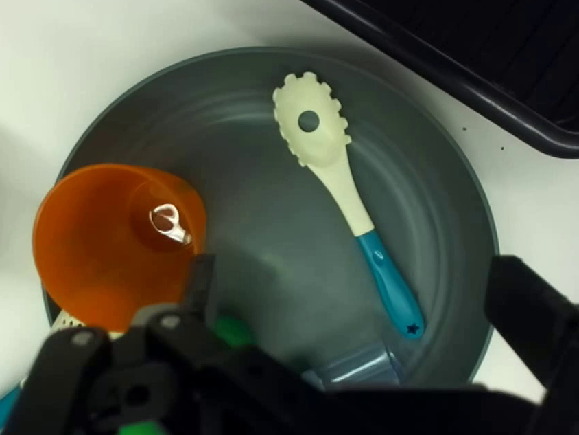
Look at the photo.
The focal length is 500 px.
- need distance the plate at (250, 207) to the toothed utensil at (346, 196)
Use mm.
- 57 millimeters
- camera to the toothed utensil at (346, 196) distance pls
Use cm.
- 28.5 centimeters
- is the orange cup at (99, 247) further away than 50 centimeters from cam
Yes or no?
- no
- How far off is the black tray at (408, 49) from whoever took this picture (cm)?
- 25.2 centimeters
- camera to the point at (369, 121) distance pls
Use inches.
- 10.7 inches
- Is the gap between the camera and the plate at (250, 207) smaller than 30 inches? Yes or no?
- yes
